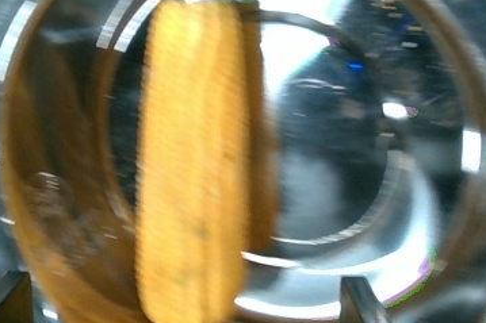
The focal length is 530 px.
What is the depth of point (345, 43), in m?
0.24
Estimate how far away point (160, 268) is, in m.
0.23
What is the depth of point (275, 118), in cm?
26.2
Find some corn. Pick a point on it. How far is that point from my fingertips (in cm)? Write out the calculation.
Where the fingertips would meet: at (190, 288), depth ≈ 16.4 cm
Corn: at (192, 129), depth ≈ 22.0 cm
Forward = object depth - fingertip depth = 22.0 - 16.4 = 5.6 cm
Right of the fingertips ≈ -0.3 cm
Down from the fingertips ≈ -4.7 cm
Straight-line distance = √(forward² + right² + down²) = √(5.6² + (-0.3)² + (-4.7)²) = 7.3 cm
